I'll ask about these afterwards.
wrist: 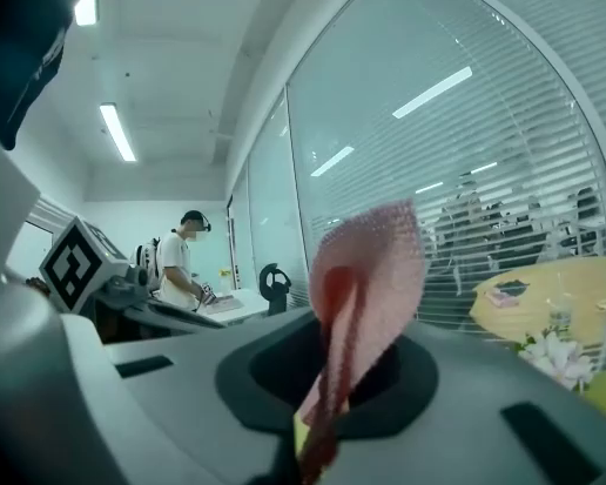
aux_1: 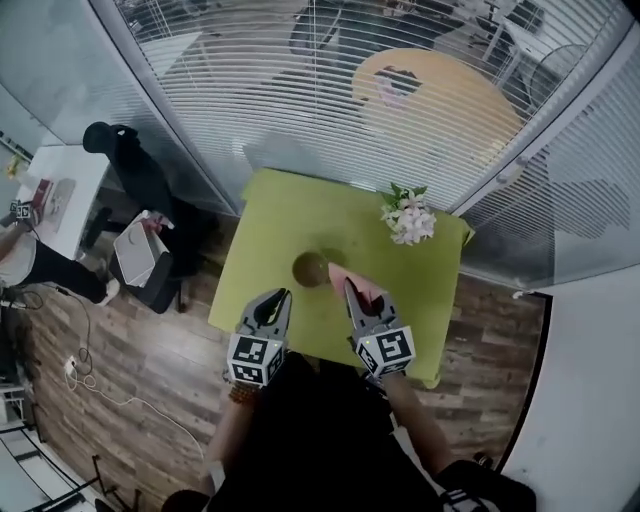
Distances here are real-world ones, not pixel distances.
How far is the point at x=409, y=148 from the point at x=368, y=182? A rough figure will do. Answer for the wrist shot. around 173 mm
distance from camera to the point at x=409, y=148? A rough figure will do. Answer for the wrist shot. around 384 mm
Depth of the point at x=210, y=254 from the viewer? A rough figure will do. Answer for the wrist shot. around 3418 mm
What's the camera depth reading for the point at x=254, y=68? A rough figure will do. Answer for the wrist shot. around 1556 mm
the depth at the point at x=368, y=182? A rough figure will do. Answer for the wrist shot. around 530 mm
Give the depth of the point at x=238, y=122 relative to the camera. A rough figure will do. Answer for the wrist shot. around 2271 mm
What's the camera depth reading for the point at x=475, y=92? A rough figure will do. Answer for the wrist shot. around 195 mm
